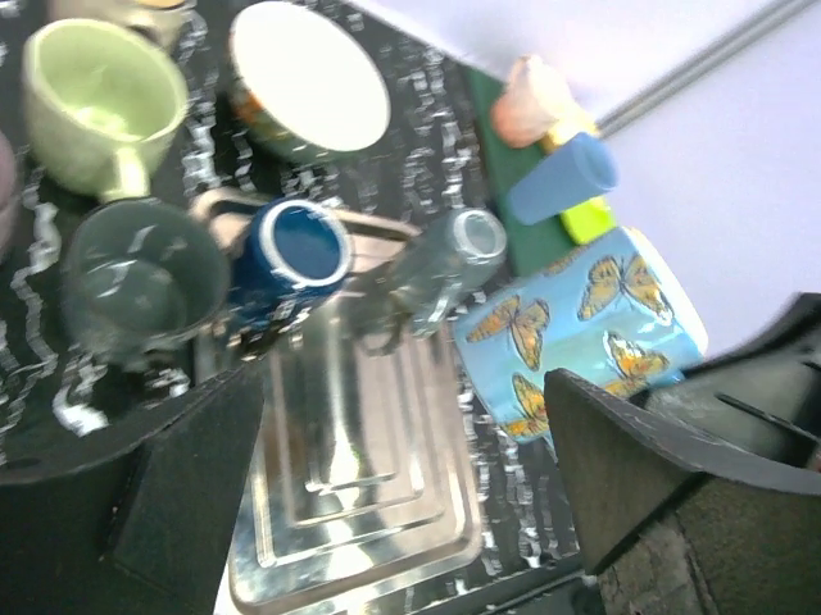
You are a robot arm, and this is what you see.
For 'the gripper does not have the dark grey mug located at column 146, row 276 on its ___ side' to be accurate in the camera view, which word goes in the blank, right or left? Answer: right
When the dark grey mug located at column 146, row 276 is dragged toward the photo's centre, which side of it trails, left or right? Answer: left
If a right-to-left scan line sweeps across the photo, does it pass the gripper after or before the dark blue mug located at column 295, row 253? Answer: before
